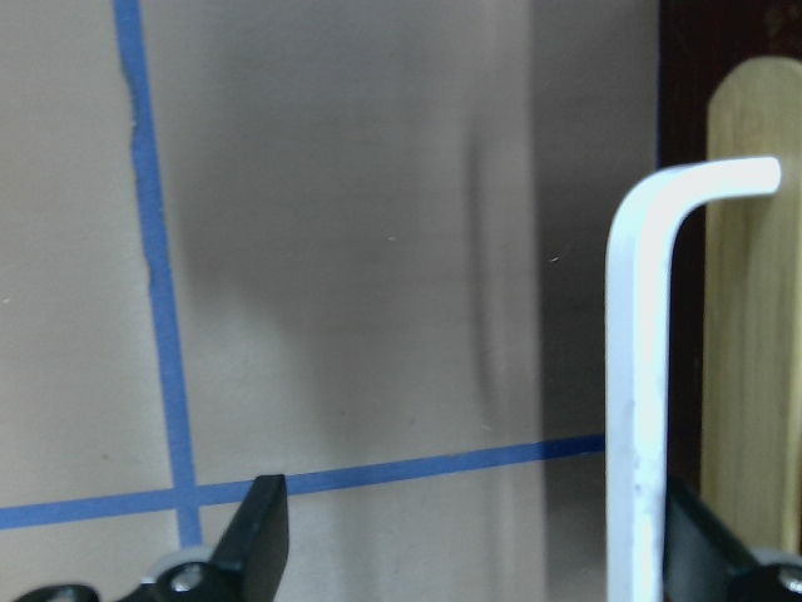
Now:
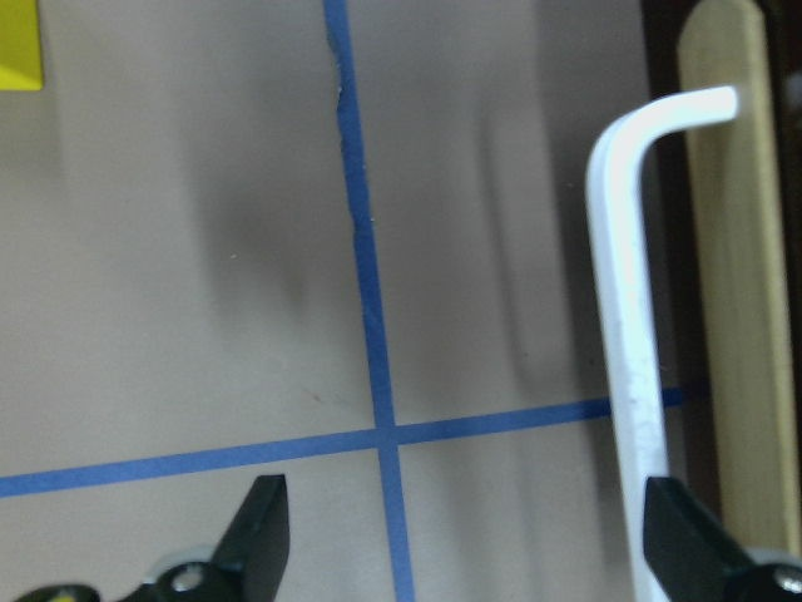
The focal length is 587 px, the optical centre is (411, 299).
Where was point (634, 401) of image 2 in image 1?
moved
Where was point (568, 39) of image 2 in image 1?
[393, 88]
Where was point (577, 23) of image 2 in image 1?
[402, 71]
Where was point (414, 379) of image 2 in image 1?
[217, 437]
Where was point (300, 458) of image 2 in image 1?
[86, 520]
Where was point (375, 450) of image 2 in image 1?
[173, 512]
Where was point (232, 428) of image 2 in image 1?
[5, 487]
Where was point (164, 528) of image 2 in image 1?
out of view
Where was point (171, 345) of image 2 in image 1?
out of view
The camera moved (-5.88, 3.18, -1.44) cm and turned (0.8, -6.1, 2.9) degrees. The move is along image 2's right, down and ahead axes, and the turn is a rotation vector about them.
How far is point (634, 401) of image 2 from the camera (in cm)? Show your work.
Match in image 1: it moved, so can't triangulate
Estimated depth ≈ 14.8 cm
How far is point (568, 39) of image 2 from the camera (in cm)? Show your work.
Match in image 1: (393, 88)
Lens distortion: small
Without the rotation = (393, 88) rotated by (-0.8, 6.1, -2.9) degrees = (445, 97)
Disparity in x = 445 − 568 = -123 px
Pixels from centre = 445 − 411 = 34 px
Depth = (focal length × move right − pixels from centre × move ahead) ÷ disparity = (587 × (-5.88) − 34 × (-1.44)) ÷ (-123) = (-3451.56 − (-48.96)) ÷ (-123) = -3402.6 ÷ (-123) = 27.7 cm
